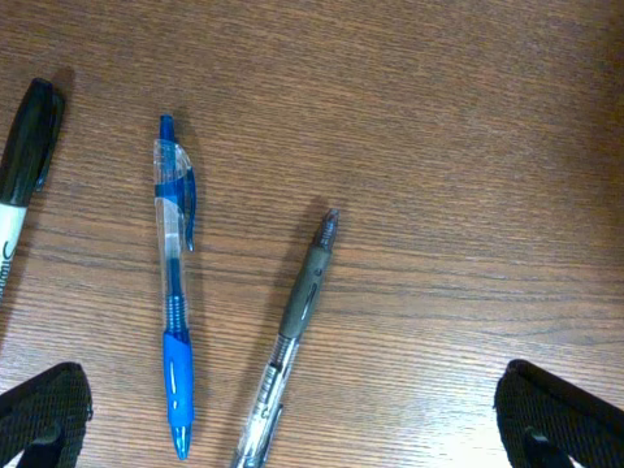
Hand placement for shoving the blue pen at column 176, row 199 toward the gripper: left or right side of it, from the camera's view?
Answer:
left
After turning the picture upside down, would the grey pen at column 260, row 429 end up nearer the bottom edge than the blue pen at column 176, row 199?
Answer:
no
